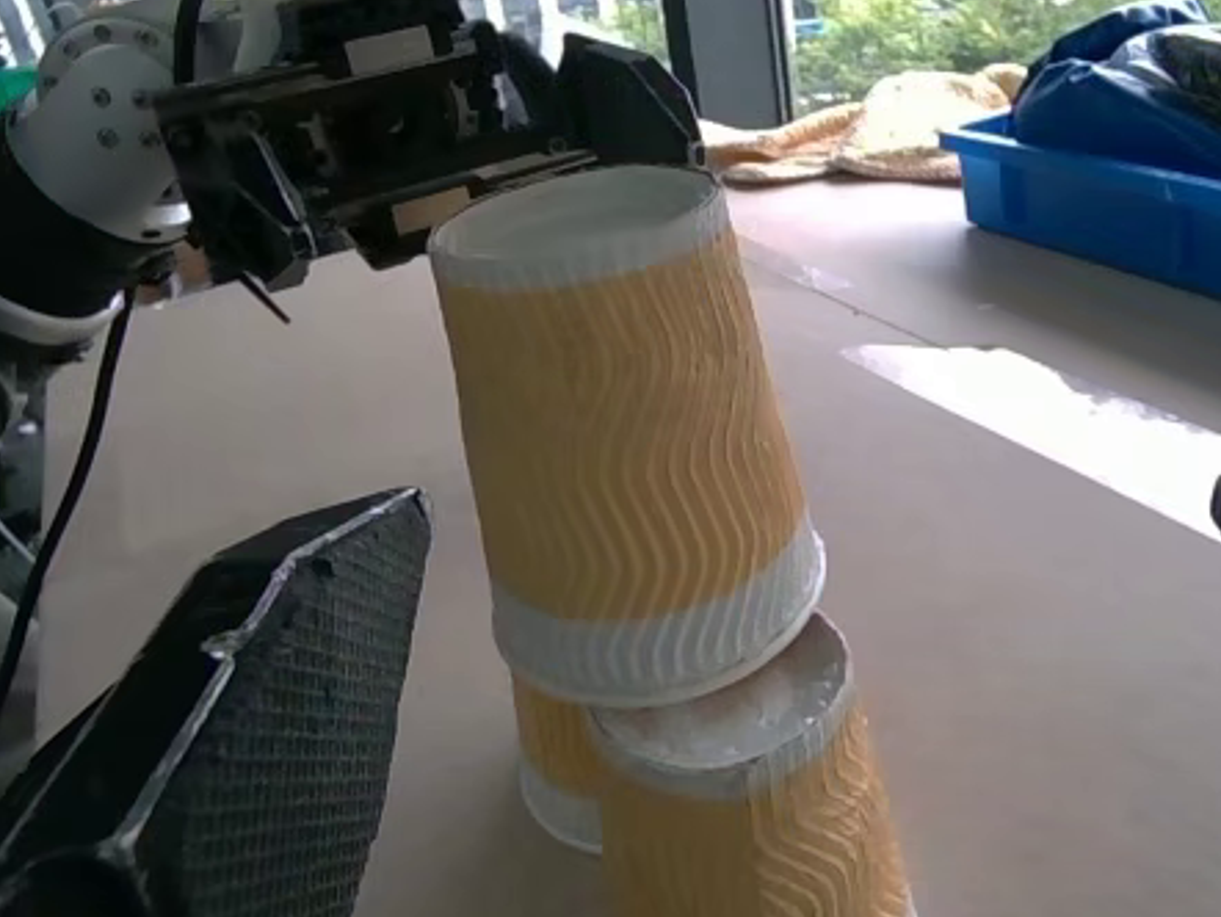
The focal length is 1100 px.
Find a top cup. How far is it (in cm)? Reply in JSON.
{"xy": [653, 548], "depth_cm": 18.4}
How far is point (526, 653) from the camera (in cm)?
19.9
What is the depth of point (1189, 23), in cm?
58.0
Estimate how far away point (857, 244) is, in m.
0.66
